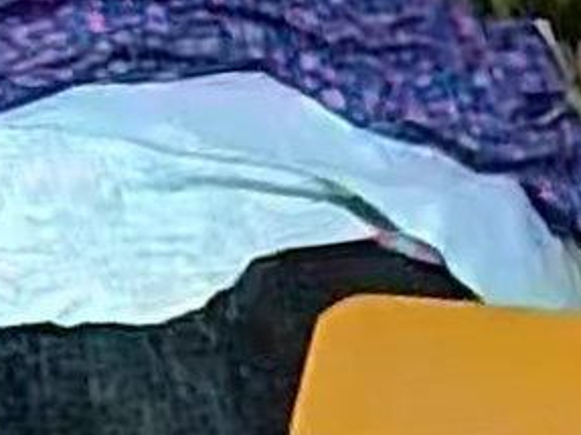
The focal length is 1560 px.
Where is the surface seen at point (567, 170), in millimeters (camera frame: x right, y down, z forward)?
(194, -32, 1150)

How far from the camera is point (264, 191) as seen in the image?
39.20 inches

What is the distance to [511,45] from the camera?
1.21 meters

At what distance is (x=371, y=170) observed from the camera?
1.02m

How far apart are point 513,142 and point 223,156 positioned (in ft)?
0.78

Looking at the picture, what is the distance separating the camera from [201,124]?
1.03 meters

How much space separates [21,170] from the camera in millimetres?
979

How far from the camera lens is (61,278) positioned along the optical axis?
0.92m

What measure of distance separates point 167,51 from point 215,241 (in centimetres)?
17.1

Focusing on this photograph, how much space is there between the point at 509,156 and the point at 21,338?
407 mm

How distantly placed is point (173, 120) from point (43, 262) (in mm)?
152

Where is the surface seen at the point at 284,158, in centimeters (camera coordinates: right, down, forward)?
(-0.4, -3.8, 101.8)

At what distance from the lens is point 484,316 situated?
31.39 inches

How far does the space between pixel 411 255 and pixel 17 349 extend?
0.864 ft

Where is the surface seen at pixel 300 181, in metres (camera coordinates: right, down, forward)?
(0.006, -0.023, 1.009)

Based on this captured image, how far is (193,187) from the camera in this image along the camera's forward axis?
987 millimetres

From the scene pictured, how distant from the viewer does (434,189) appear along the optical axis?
1.06m
